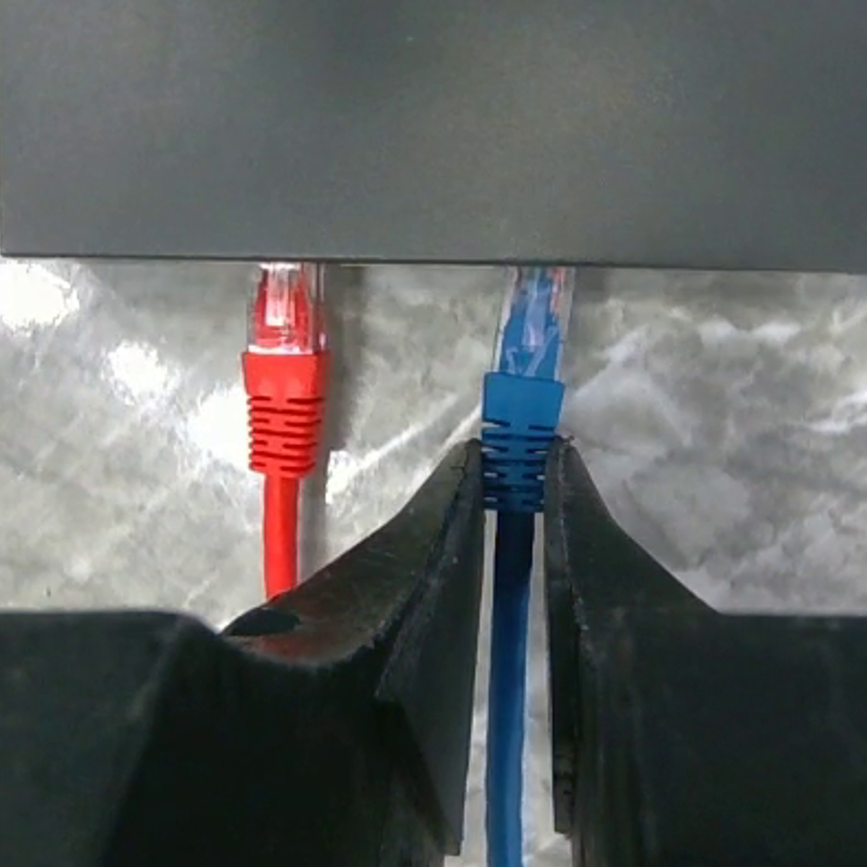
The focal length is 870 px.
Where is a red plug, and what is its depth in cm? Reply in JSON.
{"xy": [287, 359], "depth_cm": 14.9}
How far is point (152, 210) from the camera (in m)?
0.13
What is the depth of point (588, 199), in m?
0.13
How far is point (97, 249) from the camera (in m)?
0.13
